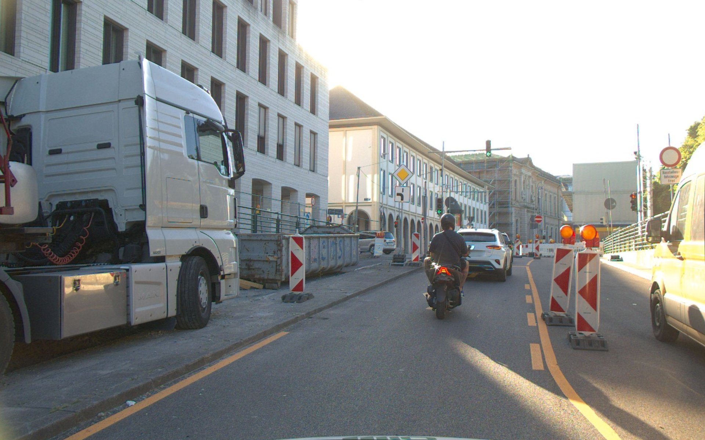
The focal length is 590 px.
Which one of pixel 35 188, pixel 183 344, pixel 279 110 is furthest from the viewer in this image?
pixel 279 110

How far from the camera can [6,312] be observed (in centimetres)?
507

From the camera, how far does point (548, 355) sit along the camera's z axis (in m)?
7.09

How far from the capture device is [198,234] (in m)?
8.23

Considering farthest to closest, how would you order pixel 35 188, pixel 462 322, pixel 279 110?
pixel 279 110
pixel 462 322
pixel 35 188

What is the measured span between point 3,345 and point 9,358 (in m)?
0.11

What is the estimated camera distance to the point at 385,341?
25.6 ft

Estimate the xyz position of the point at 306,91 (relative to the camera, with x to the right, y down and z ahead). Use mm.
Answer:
(-3393, -7713, 38398)

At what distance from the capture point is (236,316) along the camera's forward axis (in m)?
9.22

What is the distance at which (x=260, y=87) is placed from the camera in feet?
107

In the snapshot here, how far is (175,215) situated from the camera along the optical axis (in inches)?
304

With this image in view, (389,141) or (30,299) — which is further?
(389,141)

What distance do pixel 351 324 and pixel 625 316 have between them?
485 centimetres

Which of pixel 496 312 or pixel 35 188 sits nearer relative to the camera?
pixel 35 188

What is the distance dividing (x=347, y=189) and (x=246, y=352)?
4734cm

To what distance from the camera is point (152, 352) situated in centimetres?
649

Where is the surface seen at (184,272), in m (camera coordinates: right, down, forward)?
(-2.27, 0.69, 7.73)

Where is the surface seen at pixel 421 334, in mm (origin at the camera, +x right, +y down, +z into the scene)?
(891, 1588, 8314)

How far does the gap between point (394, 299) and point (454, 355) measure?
5.25 meters

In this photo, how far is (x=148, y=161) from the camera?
7.21m

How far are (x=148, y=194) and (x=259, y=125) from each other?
26.3m

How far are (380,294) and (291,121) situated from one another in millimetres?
24641
